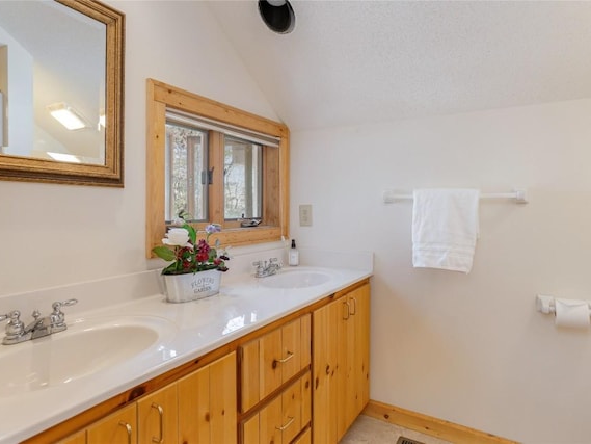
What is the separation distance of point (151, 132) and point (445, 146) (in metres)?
1.46

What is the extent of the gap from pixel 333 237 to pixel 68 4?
1.64m

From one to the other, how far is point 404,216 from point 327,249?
0.51m

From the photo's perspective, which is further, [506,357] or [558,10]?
[506,357]

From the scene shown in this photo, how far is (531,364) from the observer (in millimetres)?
1614

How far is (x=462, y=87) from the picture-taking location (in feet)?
5.28

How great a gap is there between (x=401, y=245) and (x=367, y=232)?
0.69 feet

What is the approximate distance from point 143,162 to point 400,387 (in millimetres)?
1809

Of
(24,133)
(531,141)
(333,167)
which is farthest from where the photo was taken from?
(333,167)

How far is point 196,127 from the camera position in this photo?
1667mm

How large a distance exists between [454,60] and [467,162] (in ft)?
1.65

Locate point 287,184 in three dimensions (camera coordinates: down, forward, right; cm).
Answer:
(-25, 221, -6)

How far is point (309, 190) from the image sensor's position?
2161mm

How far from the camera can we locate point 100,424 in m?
0.66

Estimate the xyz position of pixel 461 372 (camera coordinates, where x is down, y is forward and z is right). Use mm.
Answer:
(799, 1759, 880)

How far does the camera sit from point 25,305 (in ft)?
3.29

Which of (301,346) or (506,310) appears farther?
(506,310)

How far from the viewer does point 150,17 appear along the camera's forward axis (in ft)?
4.52

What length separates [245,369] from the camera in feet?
3.38

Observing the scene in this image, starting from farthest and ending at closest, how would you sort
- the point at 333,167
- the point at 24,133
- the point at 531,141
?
the point at 333,167, the point at 531,141, the point at 24,133

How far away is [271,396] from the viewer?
117cm

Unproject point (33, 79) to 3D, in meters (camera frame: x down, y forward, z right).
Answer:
(-0.45, 1.02, -0.82)

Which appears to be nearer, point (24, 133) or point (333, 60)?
point (24, 133)
